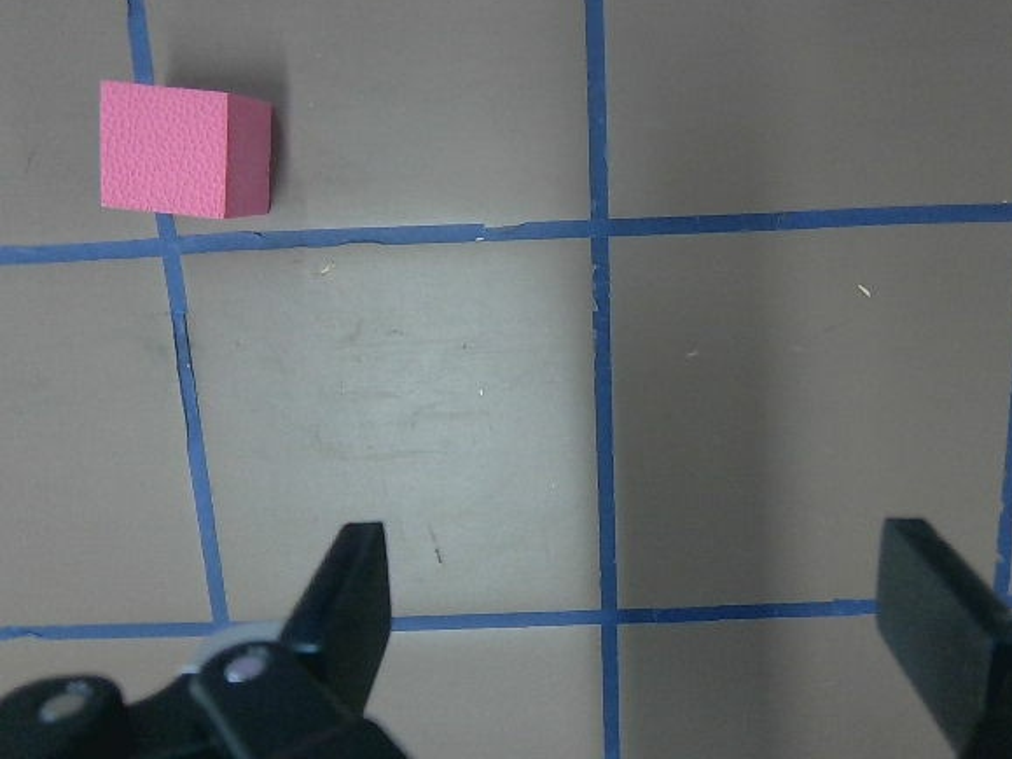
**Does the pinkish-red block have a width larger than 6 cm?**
yes

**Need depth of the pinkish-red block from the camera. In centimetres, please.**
38.4 cm

